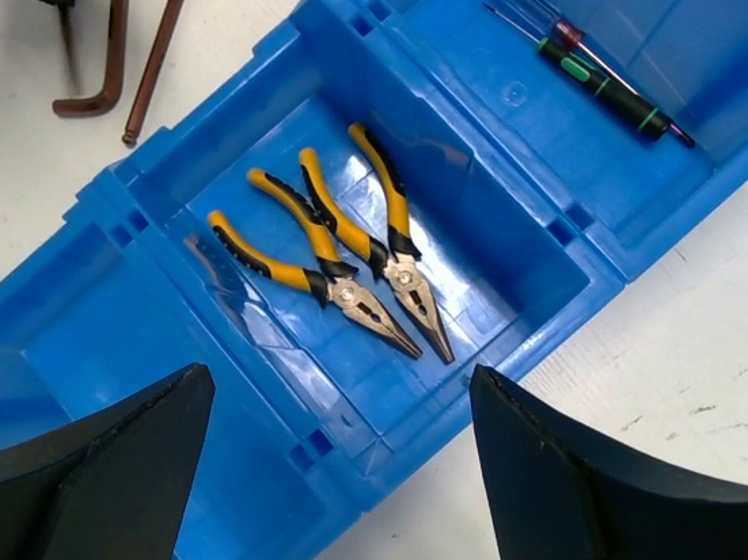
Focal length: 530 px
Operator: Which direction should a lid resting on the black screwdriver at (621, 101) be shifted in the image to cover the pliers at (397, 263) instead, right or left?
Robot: left
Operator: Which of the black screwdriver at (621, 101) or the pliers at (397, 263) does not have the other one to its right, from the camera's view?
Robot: the black screwdriver
